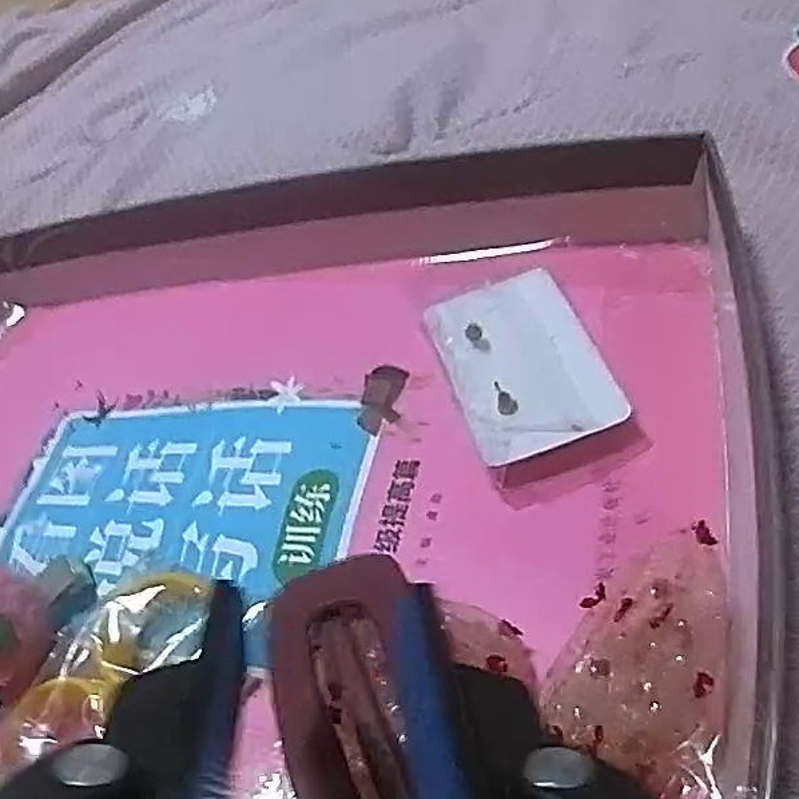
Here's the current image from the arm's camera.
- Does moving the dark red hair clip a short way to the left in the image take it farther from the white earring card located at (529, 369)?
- yes
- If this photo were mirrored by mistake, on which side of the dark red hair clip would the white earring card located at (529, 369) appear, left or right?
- left
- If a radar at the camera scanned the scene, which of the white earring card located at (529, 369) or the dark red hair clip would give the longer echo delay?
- the white earring card
